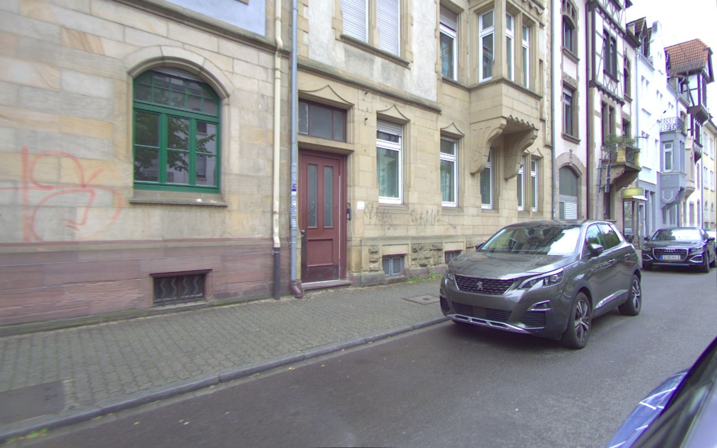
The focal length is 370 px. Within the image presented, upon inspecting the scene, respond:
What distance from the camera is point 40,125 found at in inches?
191

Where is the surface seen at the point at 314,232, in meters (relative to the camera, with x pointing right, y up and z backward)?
(-0.83, -0.25, -7.85)

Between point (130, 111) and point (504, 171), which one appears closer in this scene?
point (130, 111)

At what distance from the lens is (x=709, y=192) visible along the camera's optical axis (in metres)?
38.8

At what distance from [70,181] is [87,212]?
445 mm

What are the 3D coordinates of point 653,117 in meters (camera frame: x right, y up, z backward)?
(20.08, 6.60, -24.80)

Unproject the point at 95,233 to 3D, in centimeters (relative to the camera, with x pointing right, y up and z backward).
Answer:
(-363, -18, -521)

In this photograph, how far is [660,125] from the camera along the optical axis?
26.0 metres

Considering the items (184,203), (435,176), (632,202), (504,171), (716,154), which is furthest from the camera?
(716,154)

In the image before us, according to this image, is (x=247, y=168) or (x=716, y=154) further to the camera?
(x=716, y=154)

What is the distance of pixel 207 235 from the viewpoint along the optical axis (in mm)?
6170

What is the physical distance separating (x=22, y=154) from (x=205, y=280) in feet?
9.56

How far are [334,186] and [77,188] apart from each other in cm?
459

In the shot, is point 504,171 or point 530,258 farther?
point 504,171

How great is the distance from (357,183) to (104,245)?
16.0 feet

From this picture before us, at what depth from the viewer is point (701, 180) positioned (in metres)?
35.9

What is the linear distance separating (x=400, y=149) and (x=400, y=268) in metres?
2.92

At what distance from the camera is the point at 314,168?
791 cm

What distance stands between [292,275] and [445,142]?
6.84 metres

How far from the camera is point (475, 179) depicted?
11269 mm

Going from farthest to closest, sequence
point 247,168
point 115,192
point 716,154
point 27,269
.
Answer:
point 716,154 > point 247,168 > point 115,192 > point 27,269

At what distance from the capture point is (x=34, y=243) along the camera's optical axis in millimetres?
4807

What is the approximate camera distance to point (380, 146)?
910 centimetres
